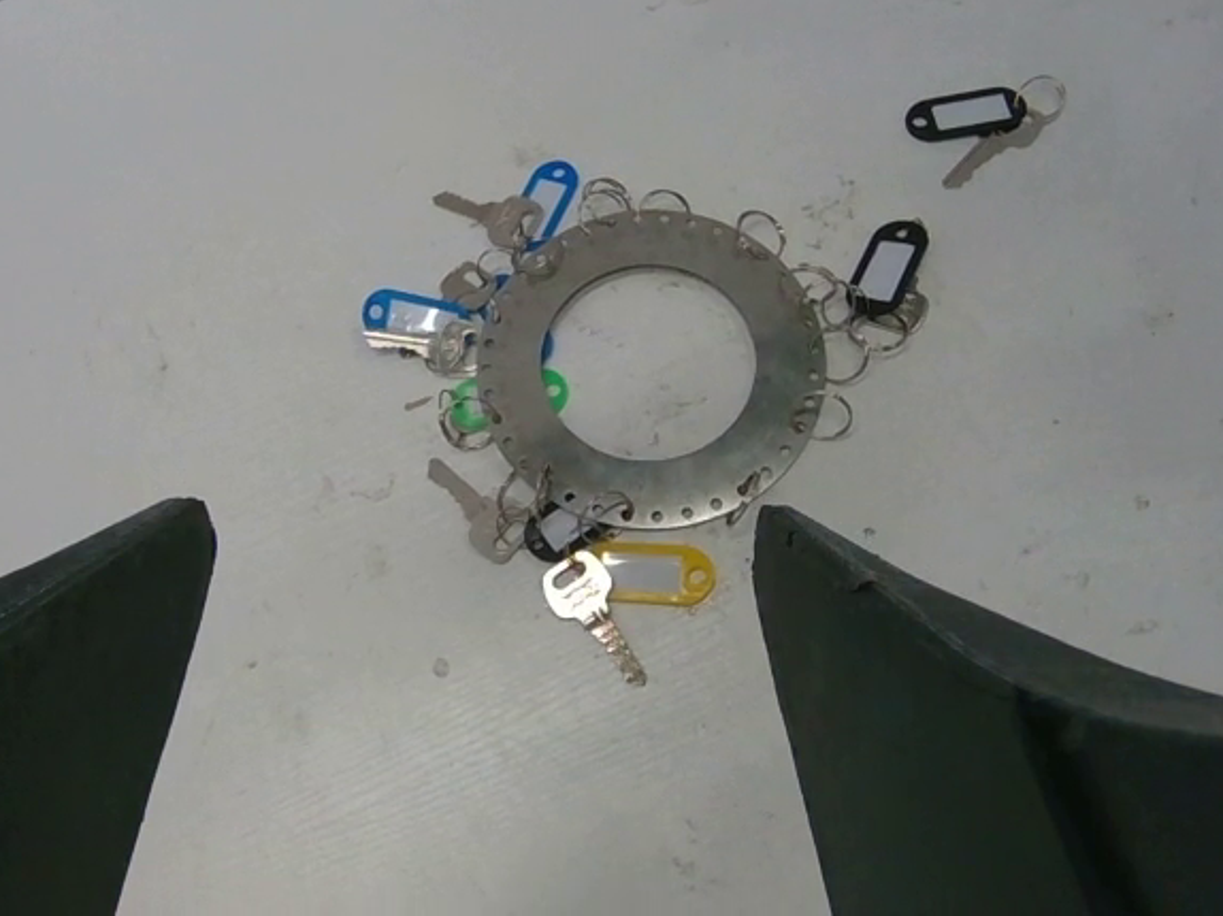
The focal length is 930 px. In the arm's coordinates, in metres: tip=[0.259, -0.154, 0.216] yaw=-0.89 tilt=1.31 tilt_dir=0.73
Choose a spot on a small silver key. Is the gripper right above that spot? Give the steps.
Small silver key: at (486, 537)
Spot straight below the gripper: (589, 689)
Offset right in the picture ≈ -0.039 m
Offset up in the picture ≈ 0.058 m
Picture right, in the arm's axes = (cos(yaw), sin(yaw)) = (cos(-0.89), sin(-0.89)) = (0.629, -0.777)
Picture up, in the arm's axes = (-sin(yaw), cos(yaw)) = (0.777, 0.629)
Move = offset right × picture right + offset up × picture up = -0.039 × (0.629, -0.777) + 0.058 × (0.777, 0.629) = (0.021, 0.067) m
Goal = tip + move = (0.259, -0.154) + (0.021, 0.067) = (0.280, -0.087) m
Distance to move = √(0.021² + 0.067²) = 0.070 m
Lined up (within 0.02 m)? 0.070 ≥ 0.02, so no
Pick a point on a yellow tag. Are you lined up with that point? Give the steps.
Yellow tag: at (663, 574)
Spot straight below the gripper: (589, 689)
Offset right in the picture ≈ 0.028 m
Offset up in the picture ≈ 0.041 m
Picture right, in the arm's axes = (cos(yaw), sin(yaw)) = (cos(-0.89), sin(-0.89)) = (0.629, -0.777)
Picture up, in the arm's axes = (-sin(yaw), cos(yaw)) = (0.777, 0.629)
Move = offset right × picture right + offset up × picture up = 0.028 × (0.629, -0.777) + 0.041 × (0.777, 0.629) = (0.049, 0.004) m
Goal = tip + move = (0.259, -0.154) + (0.049, 0.004) = (0.308, -0.150) m
Distance to move = √(0.049² + 0.004²) = 0.049 m
Lined up (within 0.02 m)? 0.049 ≥ 0.02, so no
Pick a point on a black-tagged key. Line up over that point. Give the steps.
Black-tagged key: at (970, 116)
Spot straight below the gripper: (589, 689)
Offset right in the picture ≈ 0.170 m
Offset up in the picture ≈ 0.234 m
Picture right, in the arm's axes = (cos(yaw), sin(yaw)) = (cos(-0.89), sin(-0.89)) = (0.629, -0.777)
Picture up, in the arm's axes = (-sin(yaw), cos(yaw)) = (0.777, 0.629)
Move = offset right × picture right + offset up × picture up = 0.170 × (0.629, -0.777) + 0.234 × (0.777, 0.629) = (0.289, 0.015) m
Goal = tip + move = (0.259, -0.154) + (0.289, 0.015) = (0.548, -0.139) m
Distance to move = √(0.289² + 0.015²) = 0.289 m
Lined up before moving (within 0.02 m)? 0.289 ≥ 0.02, so no
